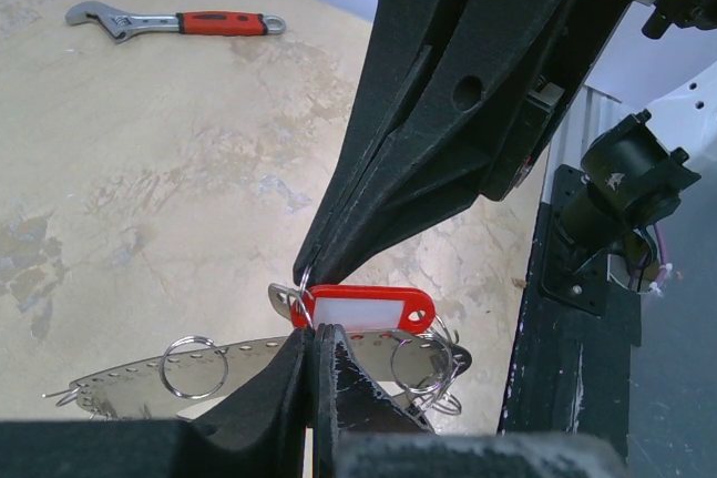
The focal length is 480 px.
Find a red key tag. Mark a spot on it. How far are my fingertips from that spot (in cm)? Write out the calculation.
Where the fingertips would meet: at (319, 333), depth: about 14.8 cm
Red key tag: at (356, 306), depth: about 15.4 cm
Ahead = object depth - fingertip depth = 15.4 - 14.8 = 0.6 cm
Right of the fingertips: about 1.1 cm
Down from the fingertips: about -0.8 cm
Distance = sqrt(ahead^2 + right^2 + down^2) = sqrt(0.6^2 + 1.1^2 + (-0.8)^2) = 1.5 cm
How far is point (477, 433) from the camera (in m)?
0.398
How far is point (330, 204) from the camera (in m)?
0.151
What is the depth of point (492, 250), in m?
0.506
